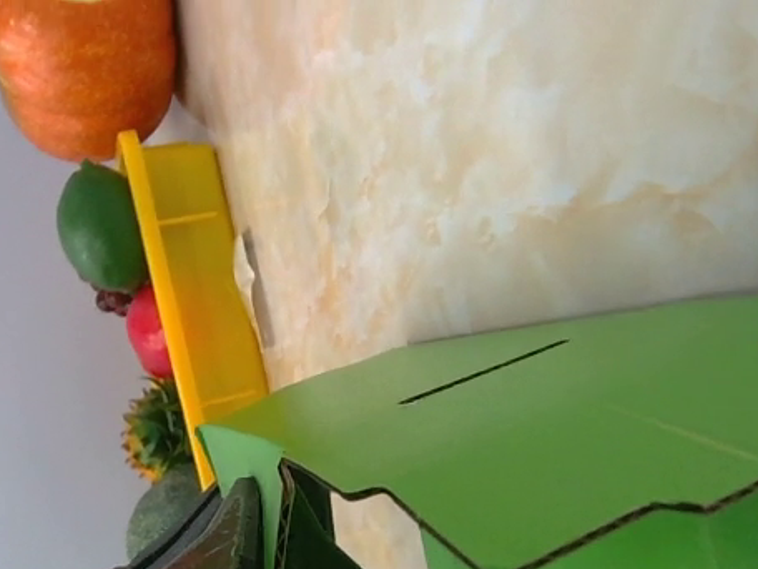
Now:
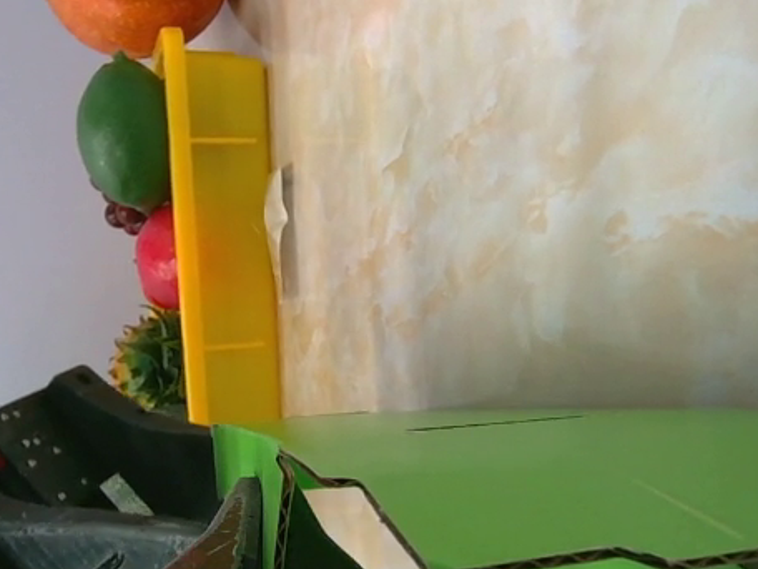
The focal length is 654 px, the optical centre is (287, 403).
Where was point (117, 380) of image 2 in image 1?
[130, 451]
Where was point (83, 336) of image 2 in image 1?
[95, 419]
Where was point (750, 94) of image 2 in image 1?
[540, 114]
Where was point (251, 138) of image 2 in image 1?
[212, 212]
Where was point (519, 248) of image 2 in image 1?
[426, 261]
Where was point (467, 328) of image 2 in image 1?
[406, 337]
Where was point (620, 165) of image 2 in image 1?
[477, 181]
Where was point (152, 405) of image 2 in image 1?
[165, 468]
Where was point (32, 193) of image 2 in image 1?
[29, 296]
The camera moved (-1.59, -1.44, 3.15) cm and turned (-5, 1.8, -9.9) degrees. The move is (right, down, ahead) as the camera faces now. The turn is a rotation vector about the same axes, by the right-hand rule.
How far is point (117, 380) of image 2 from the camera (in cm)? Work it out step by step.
In image 1: (130, 451)
Lens distortion: small
Without the rotation = (130, 451) rotated by (5, -1.8, 9.9) degrees = (107, 365)
Disparity in y = 365 - 380 = -15 px
Pixels from centre = 365 - 403 = -38 px
Depth = (focal length * move down - pixels from centre * move ahead) / disparity = (654 * (-1.44) - (-38) * 3.15) / (-15) = (-941.76 - (-119.7)) / (-15) = -822.06 / (-15) = 54.8 cm
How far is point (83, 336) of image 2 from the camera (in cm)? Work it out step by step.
In image 1: (95, 419)
Lens distortion: small
Without the rotation = (95, 419) rotated by (5, -1.8, 9.9) degrees = (77, 326)
Disparity in y = 326 - 336 = -10 px
Pixels from centre = 326 - 403 = -77 px
Depth = (focal length * move down - pixels from centre * move ahead) / disparity = (654 * (-1.44) - (-77) * 3.15) / (-10) = (-941.76 - (-242.55)) / (-10) = -699.21 / (-10) = 69.9 cm
